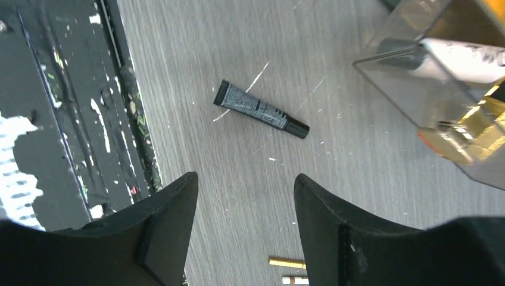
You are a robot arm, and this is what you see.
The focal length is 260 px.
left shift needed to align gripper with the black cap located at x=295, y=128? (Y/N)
N
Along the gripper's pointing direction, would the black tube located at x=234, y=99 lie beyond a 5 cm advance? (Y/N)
Y
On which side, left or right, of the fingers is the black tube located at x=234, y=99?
left
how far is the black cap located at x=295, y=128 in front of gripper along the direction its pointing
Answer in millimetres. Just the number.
101
